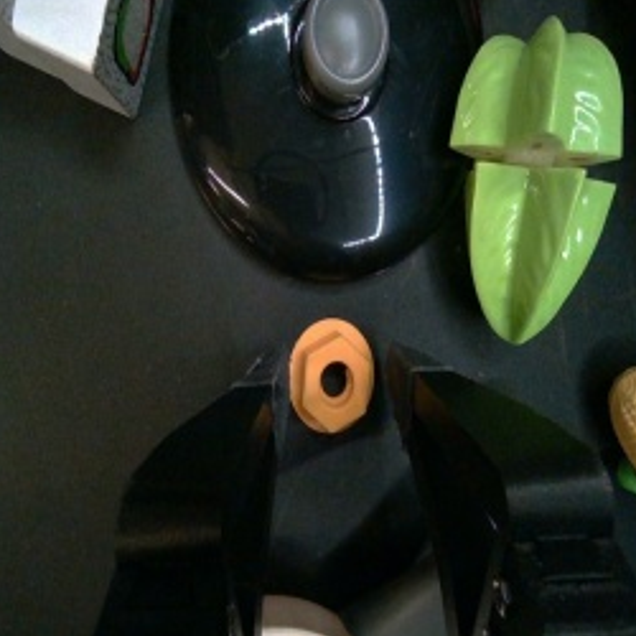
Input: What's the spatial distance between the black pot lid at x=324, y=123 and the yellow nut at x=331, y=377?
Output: Straight-line distance, the black pot lid at x=324, y=123 to the yellow nut at x=331, y=377: 70 mm.
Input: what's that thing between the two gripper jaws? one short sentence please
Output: it's an orange flanged hex nut with a hole in the middle.
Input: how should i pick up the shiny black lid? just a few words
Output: lift it by the grey knob
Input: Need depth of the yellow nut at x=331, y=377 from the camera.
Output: The yellow nut at x=331, y=377 has a depth from the camera of 155 mm.
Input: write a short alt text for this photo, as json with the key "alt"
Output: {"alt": "a gripper's black jaws around an orange hex nut on a dark surface, with a glossy black lid and a two-piece green toy fruit nearby"}
